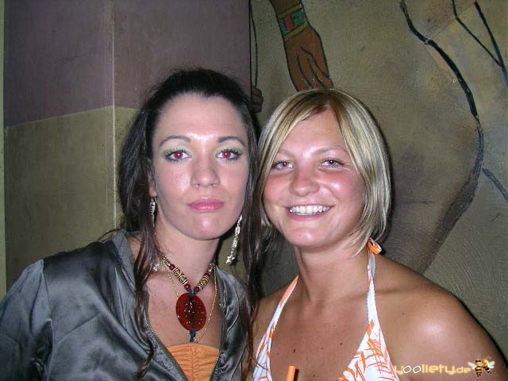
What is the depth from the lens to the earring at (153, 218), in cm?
77.0
